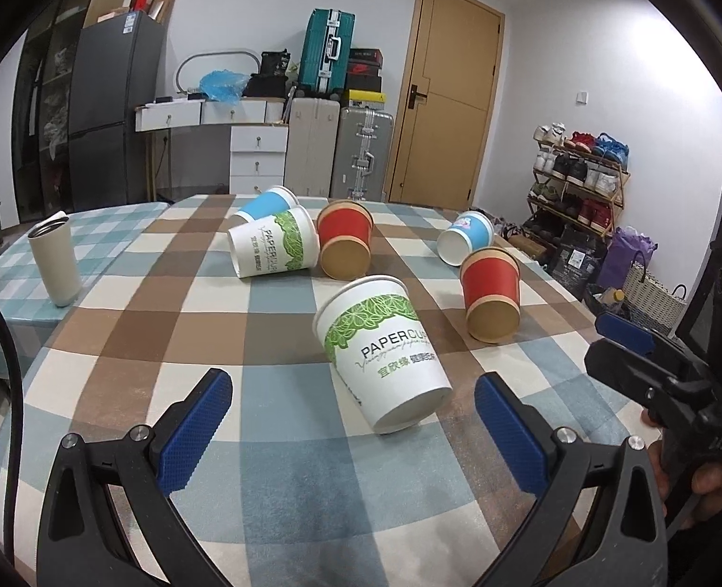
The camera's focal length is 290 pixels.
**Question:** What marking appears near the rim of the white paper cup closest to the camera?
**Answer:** The cup bears a green, leaf-like decorative pattern near its rim.

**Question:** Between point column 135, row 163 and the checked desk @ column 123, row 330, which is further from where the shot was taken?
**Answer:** point column 135, row 163

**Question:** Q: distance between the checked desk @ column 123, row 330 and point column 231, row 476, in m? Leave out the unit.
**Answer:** 0.18

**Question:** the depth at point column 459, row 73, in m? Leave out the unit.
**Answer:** 1.95

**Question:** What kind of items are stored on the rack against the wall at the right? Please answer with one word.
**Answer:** Shoes

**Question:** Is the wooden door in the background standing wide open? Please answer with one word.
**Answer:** No

